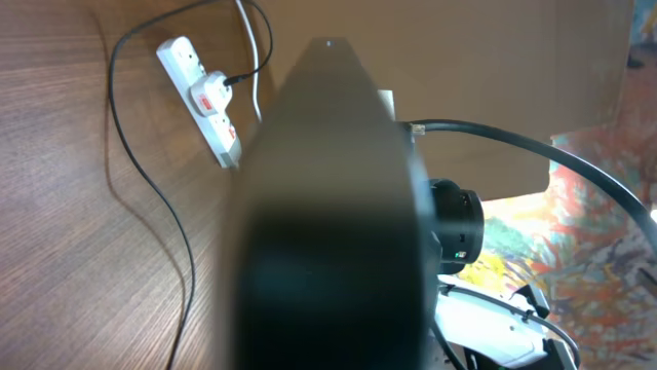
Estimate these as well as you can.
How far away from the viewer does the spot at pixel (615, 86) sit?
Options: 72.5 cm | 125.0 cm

72.5 cm

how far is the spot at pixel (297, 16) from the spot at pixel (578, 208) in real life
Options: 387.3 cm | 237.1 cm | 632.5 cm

237.1 cm

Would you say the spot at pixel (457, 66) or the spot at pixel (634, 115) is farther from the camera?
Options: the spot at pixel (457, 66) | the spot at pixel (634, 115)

the spot at pixel (634, 115)

